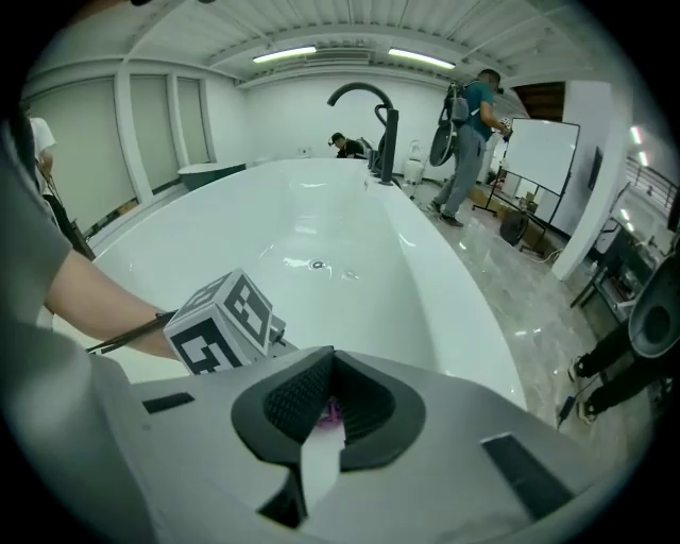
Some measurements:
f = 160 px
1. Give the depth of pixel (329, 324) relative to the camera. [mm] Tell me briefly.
Close to 599 mm.
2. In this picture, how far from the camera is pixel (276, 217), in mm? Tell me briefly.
Estimated at 1045 mm.
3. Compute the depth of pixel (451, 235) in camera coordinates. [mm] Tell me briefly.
Somewhere near 1404 mm.
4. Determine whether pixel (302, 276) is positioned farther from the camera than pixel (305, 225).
nope
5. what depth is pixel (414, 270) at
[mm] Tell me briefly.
Close to 138 mm.
